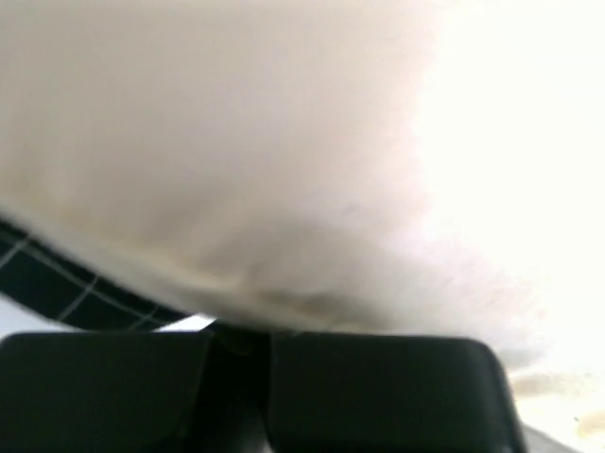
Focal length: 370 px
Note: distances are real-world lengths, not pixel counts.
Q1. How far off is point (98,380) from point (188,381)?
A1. 8mm

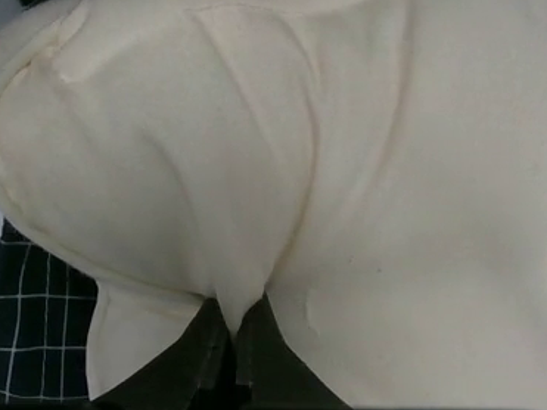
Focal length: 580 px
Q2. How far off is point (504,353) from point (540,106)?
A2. 66mm

